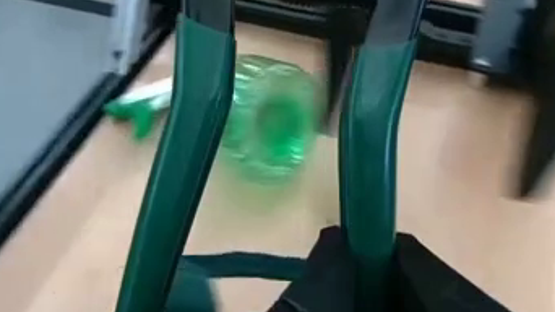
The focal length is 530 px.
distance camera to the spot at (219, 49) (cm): 9
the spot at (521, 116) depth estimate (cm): 43
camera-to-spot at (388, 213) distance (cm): 9
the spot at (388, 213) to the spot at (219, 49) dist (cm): 4
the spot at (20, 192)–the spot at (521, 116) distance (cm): 40
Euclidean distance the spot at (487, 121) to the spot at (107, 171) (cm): 31
